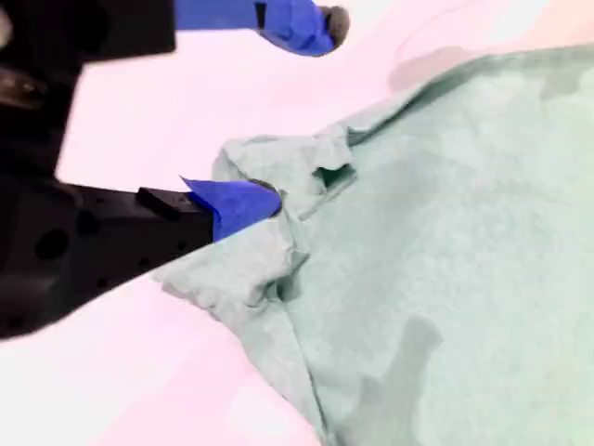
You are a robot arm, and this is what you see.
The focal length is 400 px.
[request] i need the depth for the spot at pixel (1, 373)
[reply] 0.385 metres
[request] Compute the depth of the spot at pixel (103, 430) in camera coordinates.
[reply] 0.272 metres
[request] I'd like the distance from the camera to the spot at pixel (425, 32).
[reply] 0.237 metres
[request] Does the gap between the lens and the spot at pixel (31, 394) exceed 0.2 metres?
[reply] Yep
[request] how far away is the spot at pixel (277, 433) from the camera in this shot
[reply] 0.197 metres
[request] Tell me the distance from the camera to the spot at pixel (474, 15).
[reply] 0.218 metres
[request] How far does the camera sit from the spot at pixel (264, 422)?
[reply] 0.203 metres
